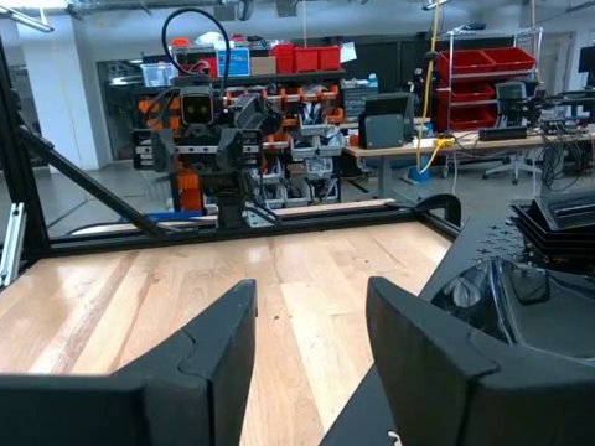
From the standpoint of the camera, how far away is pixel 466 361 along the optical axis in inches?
2.54

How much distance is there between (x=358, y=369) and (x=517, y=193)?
13.167ft

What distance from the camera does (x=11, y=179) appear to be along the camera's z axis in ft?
2.172

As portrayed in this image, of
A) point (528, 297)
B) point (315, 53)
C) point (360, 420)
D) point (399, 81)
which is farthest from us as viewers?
point (399, 81)

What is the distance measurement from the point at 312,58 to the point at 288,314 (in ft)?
6.542

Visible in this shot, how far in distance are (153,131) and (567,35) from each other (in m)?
5.759

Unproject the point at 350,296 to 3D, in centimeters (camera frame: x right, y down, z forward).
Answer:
(6.7, 9.5, 52.4)

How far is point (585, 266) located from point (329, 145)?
7.170ft

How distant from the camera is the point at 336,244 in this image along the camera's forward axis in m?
0.712

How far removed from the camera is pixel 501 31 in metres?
4.783

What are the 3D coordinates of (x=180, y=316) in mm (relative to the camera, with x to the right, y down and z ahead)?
(-147, 117, 490)

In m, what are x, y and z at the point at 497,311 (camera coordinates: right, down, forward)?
(0.085, 0.038, 0.177)

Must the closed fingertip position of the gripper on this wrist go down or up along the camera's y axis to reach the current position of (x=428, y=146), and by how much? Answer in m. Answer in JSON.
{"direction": "up", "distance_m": 0.449}

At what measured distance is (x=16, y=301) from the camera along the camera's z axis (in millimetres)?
544

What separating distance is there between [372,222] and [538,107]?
2.717 m

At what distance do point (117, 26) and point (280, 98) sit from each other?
12.867ft

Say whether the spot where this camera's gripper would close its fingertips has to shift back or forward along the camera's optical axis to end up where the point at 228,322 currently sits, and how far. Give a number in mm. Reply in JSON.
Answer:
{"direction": "back", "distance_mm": 33}

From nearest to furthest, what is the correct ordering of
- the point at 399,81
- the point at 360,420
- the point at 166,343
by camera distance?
the point at 166,343, the point at 360,420, the point at 399,81

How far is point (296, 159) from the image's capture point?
236.3cm

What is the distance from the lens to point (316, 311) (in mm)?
492

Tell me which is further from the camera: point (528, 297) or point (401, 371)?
point (528, 297)

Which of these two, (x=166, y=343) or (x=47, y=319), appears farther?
(x=47, y=319)

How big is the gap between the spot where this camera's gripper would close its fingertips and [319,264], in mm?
524

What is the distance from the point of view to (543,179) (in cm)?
281.7

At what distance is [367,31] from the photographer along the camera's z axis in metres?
4.796

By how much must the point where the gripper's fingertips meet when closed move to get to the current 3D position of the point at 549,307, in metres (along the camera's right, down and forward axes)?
(0.106, 0.018, 0.072)

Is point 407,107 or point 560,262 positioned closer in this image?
point 560,262
